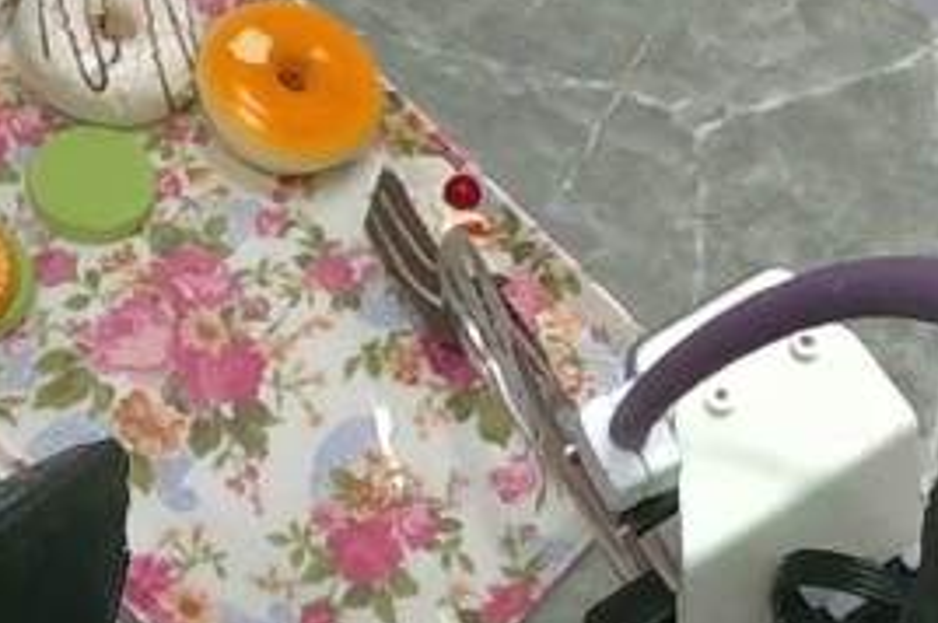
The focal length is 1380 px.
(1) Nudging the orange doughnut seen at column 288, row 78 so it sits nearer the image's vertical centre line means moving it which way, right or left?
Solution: Right.
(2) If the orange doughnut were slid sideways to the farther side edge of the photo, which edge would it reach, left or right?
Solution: Right.
